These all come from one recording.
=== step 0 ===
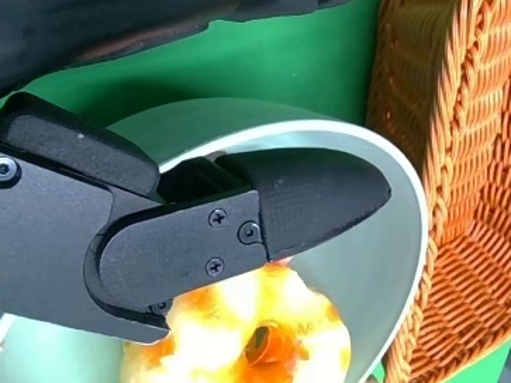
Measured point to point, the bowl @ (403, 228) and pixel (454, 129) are 5.1 cm apart.
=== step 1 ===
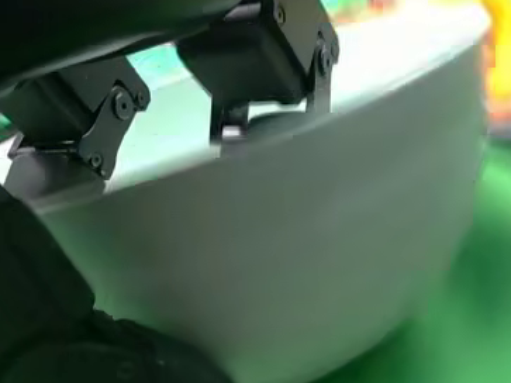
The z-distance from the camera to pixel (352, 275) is 12.0 cm.
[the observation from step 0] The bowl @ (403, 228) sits 25.4 cm from the camera.
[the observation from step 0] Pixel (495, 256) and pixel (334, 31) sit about 24.7 cm from each other.
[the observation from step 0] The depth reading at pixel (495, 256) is 43.3 cm.
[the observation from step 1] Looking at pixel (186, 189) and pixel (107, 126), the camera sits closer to pixel (186, 189).
